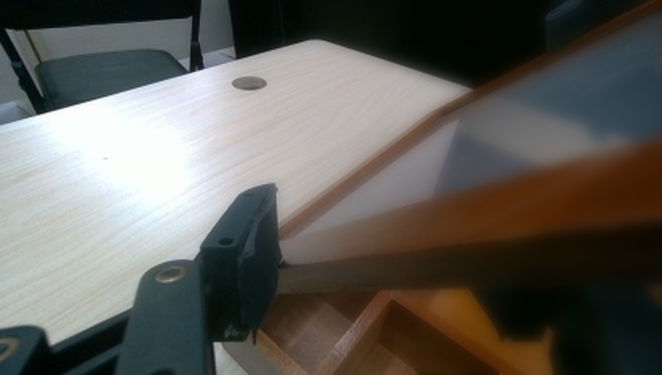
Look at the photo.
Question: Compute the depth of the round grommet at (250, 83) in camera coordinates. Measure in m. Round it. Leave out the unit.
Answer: 0.49

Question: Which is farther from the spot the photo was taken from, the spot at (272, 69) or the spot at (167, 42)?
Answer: spot at (167, 42)

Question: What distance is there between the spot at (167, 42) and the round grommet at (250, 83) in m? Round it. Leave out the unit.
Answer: 1.30

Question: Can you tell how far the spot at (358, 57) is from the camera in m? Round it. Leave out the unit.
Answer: 0.62

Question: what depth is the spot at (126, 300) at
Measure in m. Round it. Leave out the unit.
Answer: 0.22

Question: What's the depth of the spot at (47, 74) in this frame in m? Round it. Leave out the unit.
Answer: 0.94

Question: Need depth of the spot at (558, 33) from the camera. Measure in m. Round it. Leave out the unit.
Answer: 0.23

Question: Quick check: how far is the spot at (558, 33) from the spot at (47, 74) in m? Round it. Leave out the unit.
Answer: 1.21

